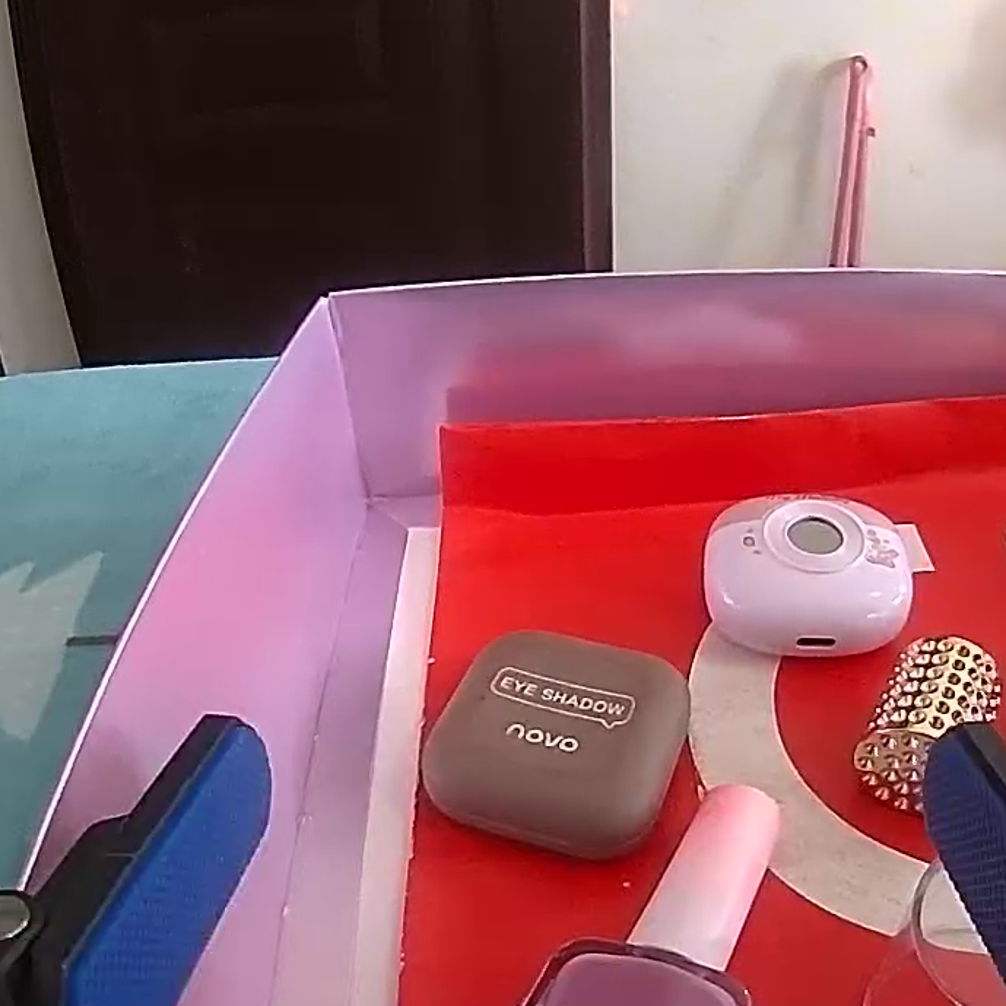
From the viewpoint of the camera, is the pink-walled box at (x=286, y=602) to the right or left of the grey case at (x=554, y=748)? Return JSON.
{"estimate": "left"}

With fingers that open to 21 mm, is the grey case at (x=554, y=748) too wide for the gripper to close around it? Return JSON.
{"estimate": true}

